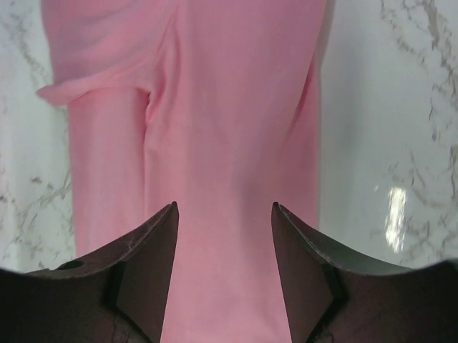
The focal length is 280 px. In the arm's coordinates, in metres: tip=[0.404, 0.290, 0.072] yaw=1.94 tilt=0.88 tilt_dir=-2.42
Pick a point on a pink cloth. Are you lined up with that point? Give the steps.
Pink cloth: pixel (189, 96)
Spot straight below the gripper: (251, 198)
Gap right in the image ≈ -0.045 m
Gap up in the image ≈ 0.072 m
Image right, in the arm's axes = (cos(yaw), sin(yaw)) = (cos(1.94), sin(1.94)) = (-0.361, 0.933)
Image up, in the arm's axes = (-sin(yaw), cos(yaw)) = (-0.933, -0.361)
Move = gap right × image right + gap up × image up = -0.045 × (-0.361, 0.933) + 0.072 × (-0.933, -0.361) = (-0.051, -0.068) m
Goal = tip + move = (0.404, 0.290) + (-0.051, -0.068) = (0.353, 0.222) m
Length of the move = √((-0.051)² + (-0.068)²) = 0.085 m
Lined up (within 0.02 m)? 0.085 ≥ 0.02, so no
